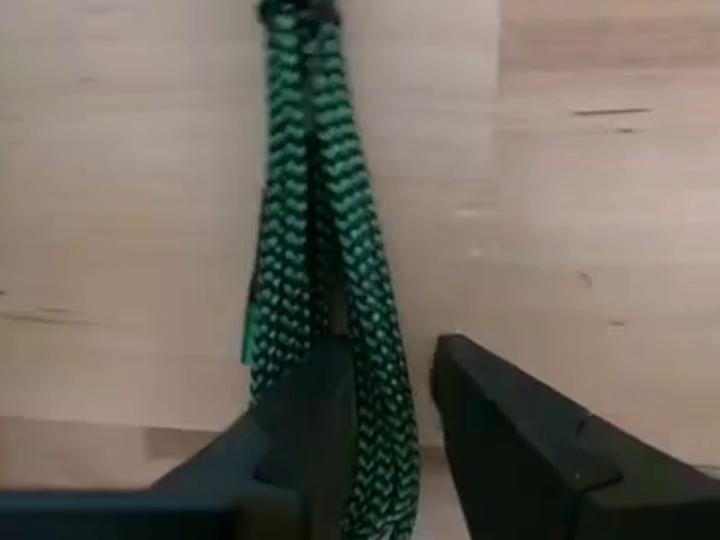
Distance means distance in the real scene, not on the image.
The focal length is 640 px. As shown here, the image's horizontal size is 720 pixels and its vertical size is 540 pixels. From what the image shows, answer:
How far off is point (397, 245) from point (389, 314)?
0.013 m

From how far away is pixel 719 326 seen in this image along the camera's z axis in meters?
0.106

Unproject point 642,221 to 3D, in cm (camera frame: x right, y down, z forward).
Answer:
(4.6, -0.8, 10.4)

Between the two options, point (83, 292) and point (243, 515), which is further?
point (83, 292)

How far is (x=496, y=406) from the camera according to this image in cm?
8.0

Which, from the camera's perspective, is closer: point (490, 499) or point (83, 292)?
point (490, 499)

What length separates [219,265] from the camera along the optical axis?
0.106m

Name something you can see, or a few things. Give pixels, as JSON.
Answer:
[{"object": "green braided cable", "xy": [324, 251]}]

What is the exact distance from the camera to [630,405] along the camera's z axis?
109 millimetres

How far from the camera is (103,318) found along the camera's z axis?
0.364 feet

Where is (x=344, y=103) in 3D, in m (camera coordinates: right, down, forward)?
(-0.002, -0.025, 0.094)

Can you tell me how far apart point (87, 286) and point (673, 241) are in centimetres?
9.9

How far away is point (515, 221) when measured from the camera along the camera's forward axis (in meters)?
0.104

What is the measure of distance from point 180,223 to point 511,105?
58 millimetres

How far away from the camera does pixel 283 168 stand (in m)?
0.094

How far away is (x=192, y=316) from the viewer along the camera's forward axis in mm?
108

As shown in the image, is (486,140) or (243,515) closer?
(243,515)

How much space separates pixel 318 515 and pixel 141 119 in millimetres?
70
